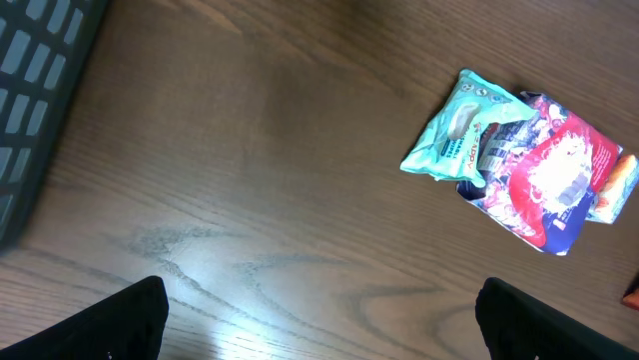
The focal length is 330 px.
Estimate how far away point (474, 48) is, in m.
0.35
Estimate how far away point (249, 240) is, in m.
0.32
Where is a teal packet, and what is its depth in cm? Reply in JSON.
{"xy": [480, 105], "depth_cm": 30.6}
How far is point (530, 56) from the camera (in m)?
0.37
